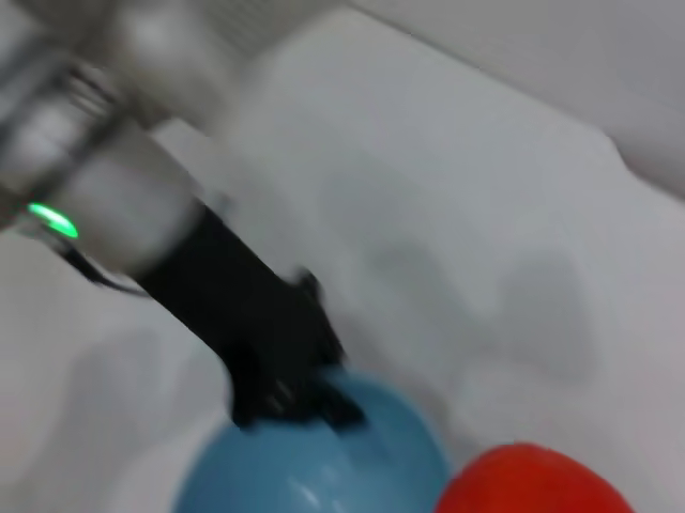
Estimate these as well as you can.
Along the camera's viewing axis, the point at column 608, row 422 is 15 in out.
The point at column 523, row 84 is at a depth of 23 in.
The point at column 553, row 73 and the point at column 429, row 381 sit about 11 in from each other.
